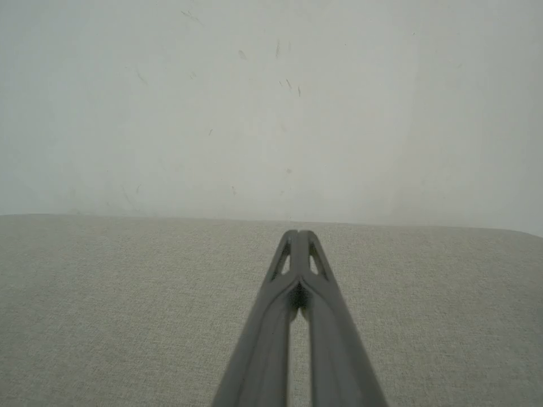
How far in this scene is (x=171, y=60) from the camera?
0.512 m

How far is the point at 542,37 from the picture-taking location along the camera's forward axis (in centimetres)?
37.7

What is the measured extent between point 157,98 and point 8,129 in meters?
0.381

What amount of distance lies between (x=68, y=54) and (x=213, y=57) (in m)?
0.284

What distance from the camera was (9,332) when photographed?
0.915 ft

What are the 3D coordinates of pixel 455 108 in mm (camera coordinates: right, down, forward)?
(321, -167, 455)

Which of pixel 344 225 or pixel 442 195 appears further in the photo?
pixel 442 195

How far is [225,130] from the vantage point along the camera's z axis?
1.824 ft

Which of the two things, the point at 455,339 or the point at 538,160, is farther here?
the point at 538,160

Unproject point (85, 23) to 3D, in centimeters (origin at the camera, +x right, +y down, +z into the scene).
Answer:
(-33.0, -32.0, 51.3)

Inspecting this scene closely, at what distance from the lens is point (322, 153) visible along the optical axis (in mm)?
540

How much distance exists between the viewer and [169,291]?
0.312 m

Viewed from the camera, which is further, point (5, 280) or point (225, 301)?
point (5, 280)

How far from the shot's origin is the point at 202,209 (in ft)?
2.158

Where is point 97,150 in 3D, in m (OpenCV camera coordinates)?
(-0.375, -0.115, 0.639)

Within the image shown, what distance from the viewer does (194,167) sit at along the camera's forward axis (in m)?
0.610

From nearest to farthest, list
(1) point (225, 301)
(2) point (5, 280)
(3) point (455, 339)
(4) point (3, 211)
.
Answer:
1. (3) point (455, 339)
2. (1) point (225, 301)
3. (2) point (5, 280)
4. (4) point (3, 211)

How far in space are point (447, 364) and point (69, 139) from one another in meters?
0.768

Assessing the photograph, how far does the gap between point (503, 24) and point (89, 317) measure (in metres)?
0.668

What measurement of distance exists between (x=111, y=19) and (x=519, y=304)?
2.370 ft

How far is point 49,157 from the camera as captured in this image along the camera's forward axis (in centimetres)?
67.5

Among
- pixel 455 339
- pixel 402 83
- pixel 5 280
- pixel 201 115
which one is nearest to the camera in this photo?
pixel 455 339

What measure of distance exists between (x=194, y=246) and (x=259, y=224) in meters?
0.101
